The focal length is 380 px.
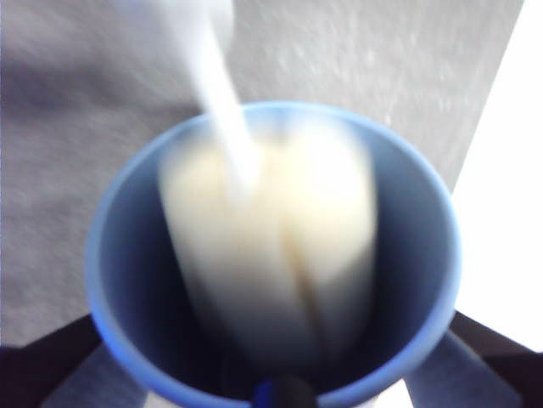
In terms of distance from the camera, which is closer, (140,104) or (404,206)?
(404,206)

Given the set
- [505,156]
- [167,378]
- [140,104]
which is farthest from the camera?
[505,156]

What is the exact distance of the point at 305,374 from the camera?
0.314ft

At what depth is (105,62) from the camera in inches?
5.55

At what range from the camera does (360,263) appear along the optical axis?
0.304 ft

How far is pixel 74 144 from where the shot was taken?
14.4cm

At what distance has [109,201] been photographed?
0.079 metres

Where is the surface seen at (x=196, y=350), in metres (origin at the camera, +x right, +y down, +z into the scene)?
(-0.023, 0.042, 0.108)

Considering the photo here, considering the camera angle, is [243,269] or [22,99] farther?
[22,99]

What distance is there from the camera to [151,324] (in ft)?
0.293

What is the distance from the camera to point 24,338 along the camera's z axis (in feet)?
0.522

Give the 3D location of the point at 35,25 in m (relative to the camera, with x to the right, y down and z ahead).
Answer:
(-0.076, -0.056, 0.120)

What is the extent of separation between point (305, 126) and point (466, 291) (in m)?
0.736

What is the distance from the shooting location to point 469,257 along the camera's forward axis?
0.702 metres

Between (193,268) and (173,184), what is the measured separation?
2.0 centimetres

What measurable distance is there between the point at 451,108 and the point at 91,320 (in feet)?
1.698

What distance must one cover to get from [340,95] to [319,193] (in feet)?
0.670

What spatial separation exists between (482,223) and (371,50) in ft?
1.662

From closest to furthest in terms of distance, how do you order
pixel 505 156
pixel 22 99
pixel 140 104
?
pixel 22 99, pixel 140 104, pixel 505 156

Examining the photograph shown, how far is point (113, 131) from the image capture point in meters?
0.154

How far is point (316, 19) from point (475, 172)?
546 millimetres

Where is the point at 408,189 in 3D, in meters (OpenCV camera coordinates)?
(0.030, -0.003, 0.089)

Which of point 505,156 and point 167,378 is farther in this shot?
point 505,156
